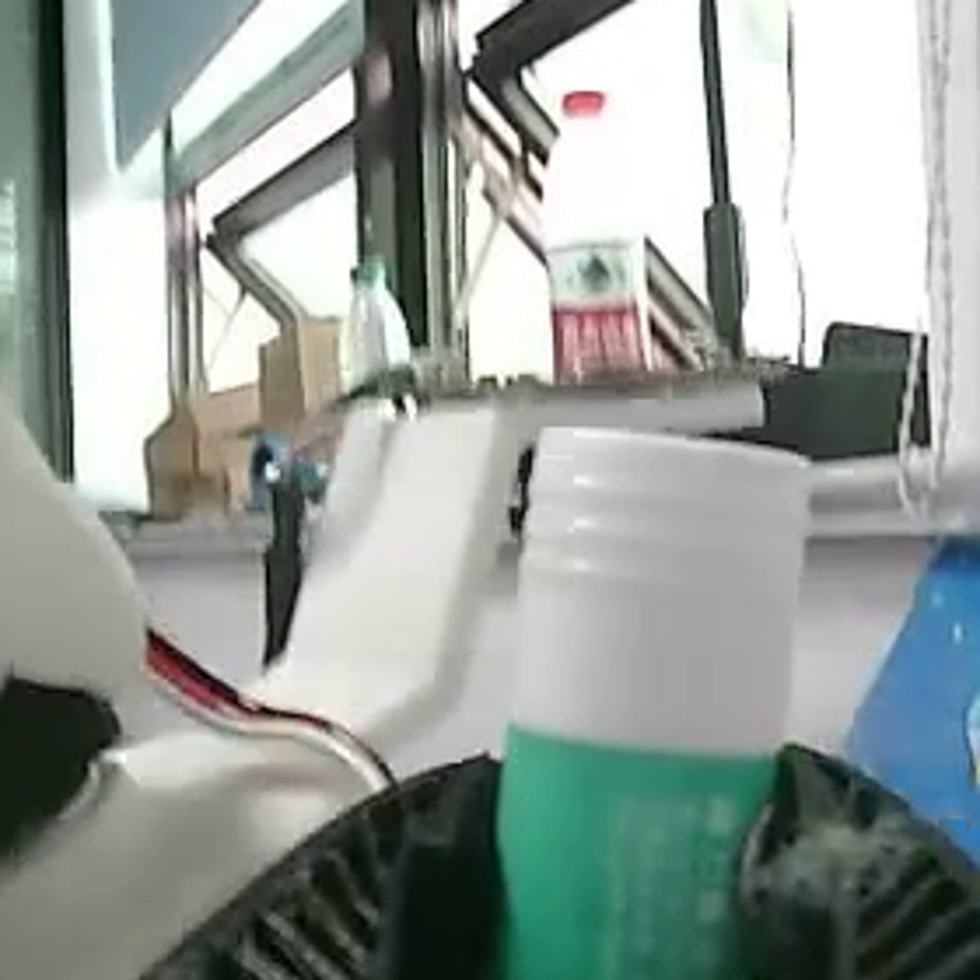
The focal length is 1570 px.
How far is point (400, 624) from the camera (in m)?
0.17
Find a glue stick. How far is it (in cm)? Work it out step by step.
Position in the image: (659, 537)
Endpoints: (507, 873), (733, 897)
Apparent size = √((733 − 507)² + (897 − 873)²) = 227 px
Actual size ≈ 1.6 cm
Distance from the camera = focal length × actual size ÷ apparent size = 1570 × 1.6 ÷ 227 = 11.1 cm
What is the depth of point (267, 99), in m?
1.82
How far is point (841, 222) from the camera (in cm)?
94.5
